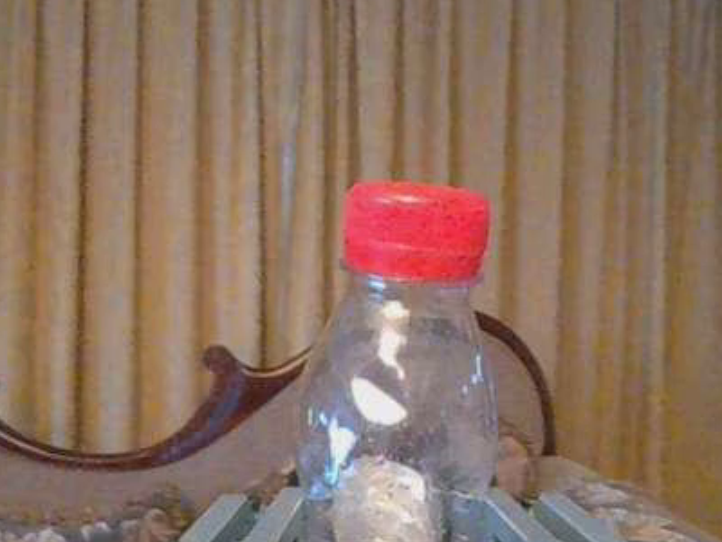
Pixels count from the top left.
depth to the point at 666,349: 230 cm
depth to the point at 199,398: 217 cm
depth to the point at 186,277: 218 cm
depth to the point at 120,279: 216 cm
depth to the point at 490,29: 234 cm
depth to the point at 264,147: 222 cm
